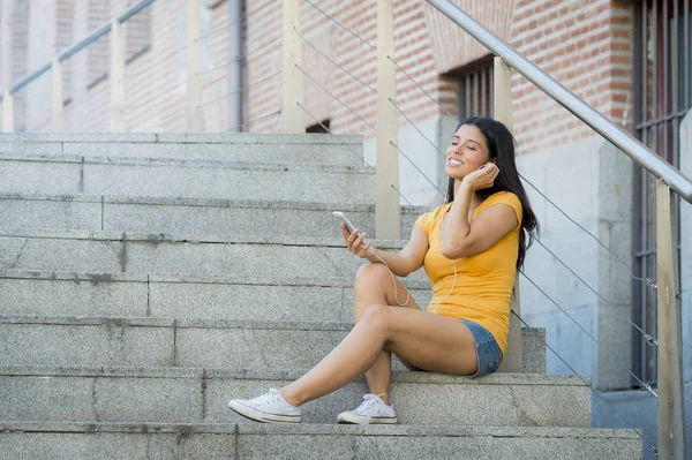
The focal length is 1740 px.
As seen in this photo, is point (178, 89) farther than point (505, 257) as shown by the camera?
Yes

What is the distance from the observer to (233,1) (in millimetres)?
17013

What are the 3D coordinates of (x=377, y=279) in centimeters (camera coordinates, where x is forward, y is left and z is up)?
(604, -11, -17)

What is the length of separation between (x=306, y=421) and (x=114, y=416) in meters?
0.66

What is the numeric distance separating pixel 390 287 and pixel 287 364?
536mm

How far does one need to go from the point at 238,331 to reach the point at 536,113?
4.64 metres

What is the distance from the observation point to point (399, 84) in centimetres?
1287

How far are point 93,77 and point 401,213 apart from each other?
15.1 m

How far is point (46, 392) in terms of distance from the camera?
582 cm

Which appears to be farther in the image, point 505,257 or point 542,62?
point 542,62

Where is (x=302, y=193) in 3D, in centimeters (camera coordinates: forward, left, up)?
(838, 21, 18)

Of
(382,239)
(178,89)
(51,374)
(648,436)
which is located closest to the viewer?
(51,374)

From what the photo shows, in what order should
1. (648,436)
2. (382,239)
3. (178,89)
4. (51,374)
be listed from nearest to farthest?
(51,374) < (382,239) < (648,436) < (178,89)

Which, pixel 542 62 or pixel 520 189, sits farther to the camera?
pixel 542 62

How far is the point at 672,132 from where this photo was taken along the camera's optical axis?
932 centimetres

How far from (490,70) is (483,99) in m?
0.20

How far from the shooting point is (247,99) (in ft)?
55.3

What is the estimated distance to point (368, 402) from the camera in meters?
5.74

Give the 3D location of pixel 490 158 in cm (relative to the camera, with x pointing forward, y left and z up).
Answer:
(632, -53, 26)

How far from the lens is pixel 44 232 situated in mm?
7013

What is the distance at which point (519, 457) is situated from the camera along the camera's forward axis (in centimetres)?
571

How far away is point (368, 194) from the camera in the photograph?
8.45m

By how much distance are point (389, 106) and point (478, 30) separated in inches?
40.6
